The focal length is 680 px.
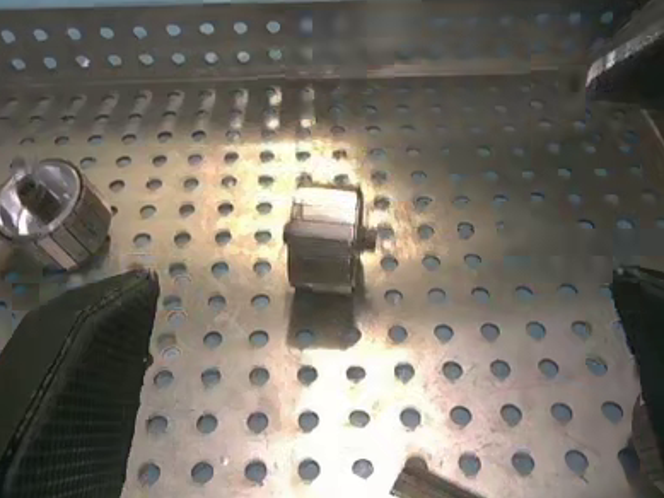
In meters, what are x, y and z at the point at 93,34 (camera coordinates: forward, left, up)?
(0.292, 0.107, 0.096)

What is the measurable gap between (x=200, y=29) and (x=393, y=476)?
0.678 ft

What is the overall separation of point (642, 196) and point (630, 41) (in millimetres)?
151

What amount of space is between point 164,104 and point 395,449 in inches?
6.95

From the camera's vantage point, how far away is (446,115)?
27.3 cm

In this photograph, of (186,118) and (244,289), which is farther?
(186,118)

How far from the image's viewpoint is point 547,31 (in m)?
0.291

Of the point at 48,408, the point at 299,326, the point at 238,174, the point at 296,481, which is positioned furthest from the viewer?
the point at 238,174

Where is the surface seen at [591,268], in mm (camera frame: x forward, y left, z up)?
(224, -86, -6)

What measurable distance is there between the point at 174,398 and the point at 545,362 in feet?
0.361

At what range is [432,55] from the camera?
293 millimetres

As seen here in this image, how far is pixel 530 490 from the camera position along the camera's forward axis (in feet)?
0.577

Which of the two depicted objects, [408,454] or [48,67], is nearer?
[408,454]

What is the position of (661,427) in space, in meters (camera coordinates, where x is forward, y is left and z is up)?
(0.091, -0.044, -0.024)

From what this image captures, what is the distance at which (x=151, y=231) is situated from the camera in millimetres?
239

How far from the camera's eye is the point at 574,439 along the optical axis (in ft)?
0.605

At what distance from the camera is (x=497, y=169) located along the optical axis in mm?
254

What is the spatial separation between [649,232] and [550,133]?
5.6 centimetres

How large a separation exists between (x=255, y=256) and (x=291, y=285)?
21mm

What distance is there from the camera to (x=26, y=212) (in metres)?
0.223

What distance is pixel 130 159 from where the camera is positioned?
0.264m

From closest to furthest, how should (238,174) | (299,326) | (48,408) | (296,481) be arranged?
(48,408) < (296,481) < (299,326) < (238,174)
